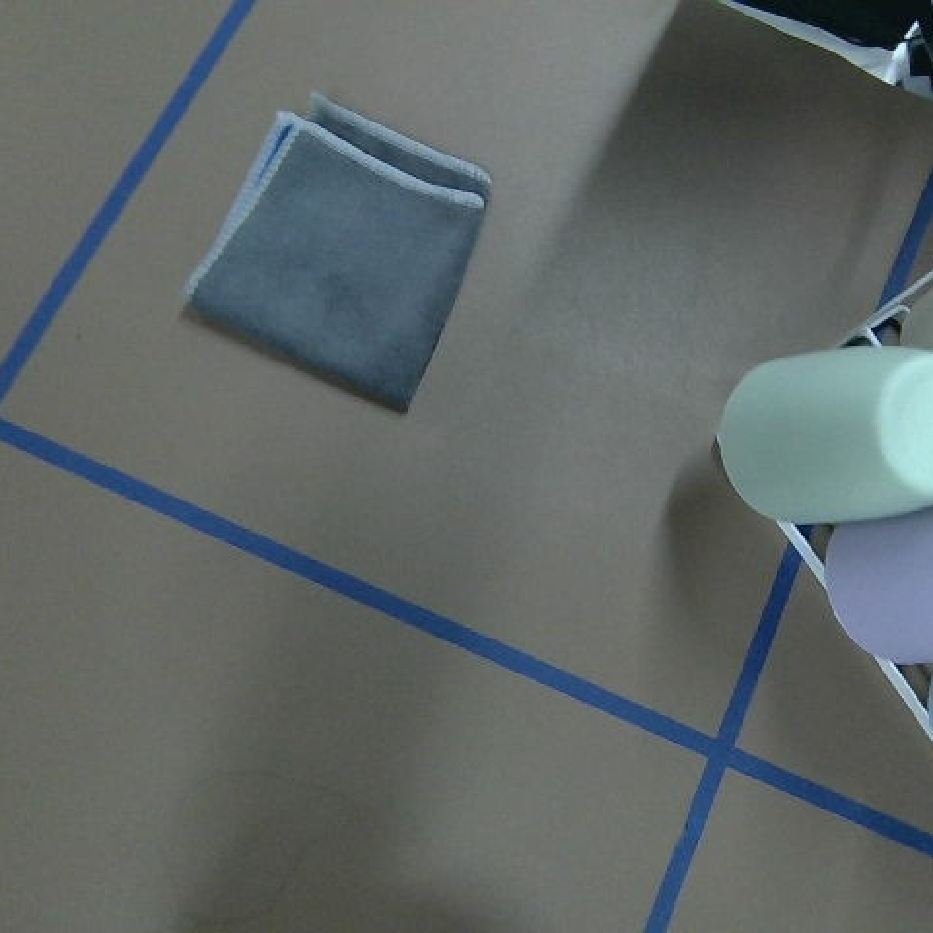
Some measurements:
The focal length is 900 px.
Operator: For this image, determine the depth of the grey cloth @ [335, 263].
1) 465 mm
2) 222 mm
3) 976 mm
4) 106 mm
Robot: 1
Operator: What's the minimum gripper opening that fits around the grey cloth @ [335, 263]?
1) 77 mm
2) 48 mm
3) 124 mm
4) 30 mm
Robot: 3
